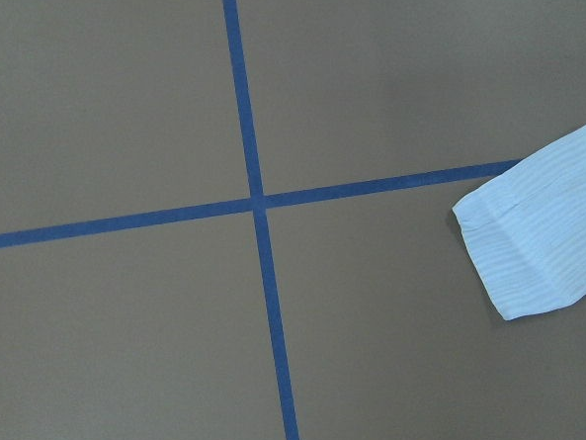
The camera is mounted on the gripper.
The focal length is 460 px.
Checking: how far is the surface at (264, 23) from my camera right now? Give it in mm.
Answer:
Approximately 346 mm
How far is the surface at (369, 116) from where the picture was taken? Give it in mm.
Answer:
Approximately 352 mm
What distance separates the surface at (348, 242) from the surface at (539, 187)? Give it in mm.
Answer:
Approximately 156 mm
